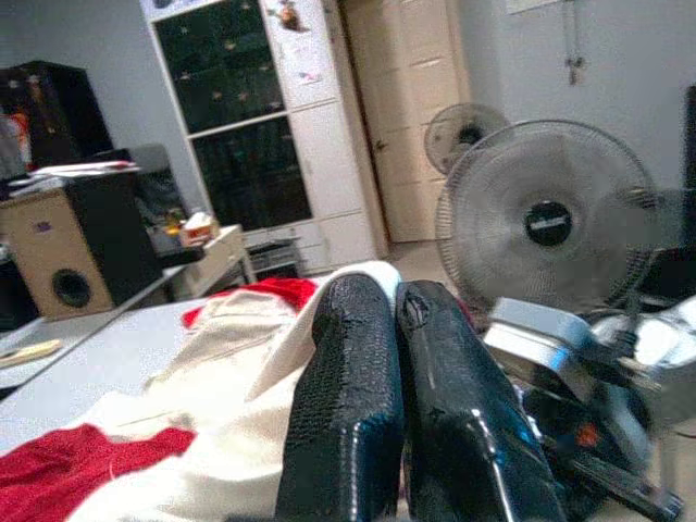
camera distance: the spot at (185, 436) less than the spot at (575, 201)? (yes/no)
Yes.
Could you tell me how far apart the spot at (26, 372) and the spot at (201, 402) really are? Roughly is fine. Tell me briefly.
The straight-line distance between the spot at (26, 372) and the spot at (201, 402) is 550 mm.
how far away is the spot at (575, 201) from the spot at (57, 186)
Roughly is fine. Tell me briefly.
The straight-line distance between the spot at (57, 186) and the spot at (575, 201) is 1138 mm.
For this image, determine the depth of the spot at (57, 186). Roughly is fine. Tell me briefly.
The camera sees the spot at (57, 186) at a depth of 1039 mm.
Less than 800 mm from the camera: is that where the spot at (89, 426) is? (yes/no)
Yes.
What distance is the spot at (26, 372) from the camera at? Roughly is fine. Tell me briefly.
The distance from the camera to the spot at (26, 372) is 871 mm.
